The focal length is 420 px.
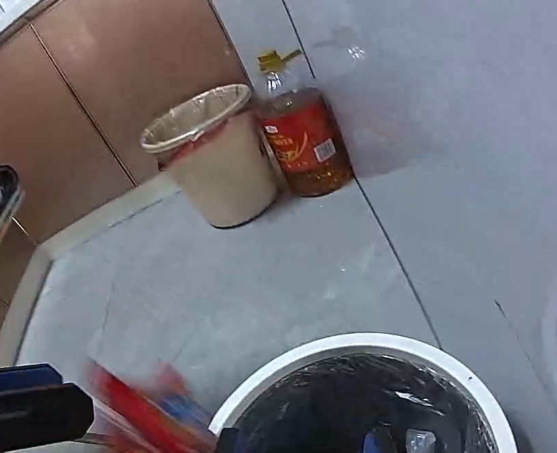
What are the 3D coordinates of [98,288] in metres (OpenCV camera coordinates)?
(-0.500, 0.148, 1.089)

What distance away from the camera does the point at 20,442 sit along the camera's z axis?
0.10m

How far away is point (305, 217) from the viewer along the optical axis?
95.6 cm

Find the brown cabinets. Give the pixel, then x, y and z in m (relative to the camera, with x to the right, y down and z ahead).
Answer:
[94,64], at (-0.505, -0.480, 1.042)

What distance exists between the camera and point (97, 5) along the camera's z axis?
0.95 metres

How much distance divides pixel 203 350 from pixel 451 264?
531mm

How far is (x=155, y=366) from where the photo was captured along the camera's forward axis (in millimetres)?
773

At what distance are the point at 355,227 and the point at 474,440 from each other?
630 mm

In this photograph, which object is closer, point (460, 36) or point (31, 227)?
point (460, 36)

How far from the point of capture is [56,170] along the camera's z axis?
1202mm

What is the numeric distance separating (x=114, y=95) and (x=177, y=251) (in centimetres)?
49.7

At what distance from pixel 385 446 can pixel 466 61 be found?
0.17 metres

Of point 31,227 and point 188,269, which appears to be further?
point 31,227

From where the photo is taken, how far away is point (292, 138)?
3.010ft

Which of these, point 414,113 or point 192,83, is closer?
point 414,113

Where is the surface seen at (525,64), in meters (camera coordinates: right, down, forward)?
(0.088, -0.067, 0.131)

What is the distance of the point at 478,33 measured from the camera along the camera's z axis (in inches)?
6.11

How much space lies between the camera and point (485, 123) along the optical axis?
0.19m
